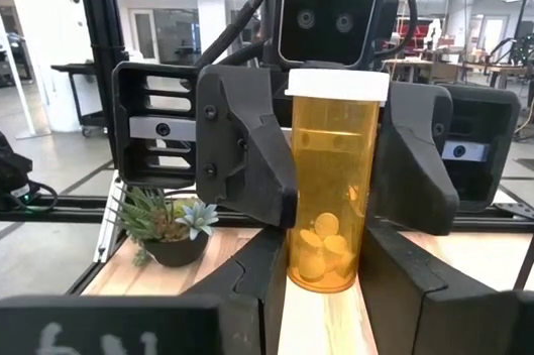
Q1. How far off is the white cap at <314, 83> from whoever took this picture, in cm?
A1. ~8.5 centimeters

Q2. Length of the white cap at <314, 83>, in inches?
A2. ~1.0 inches

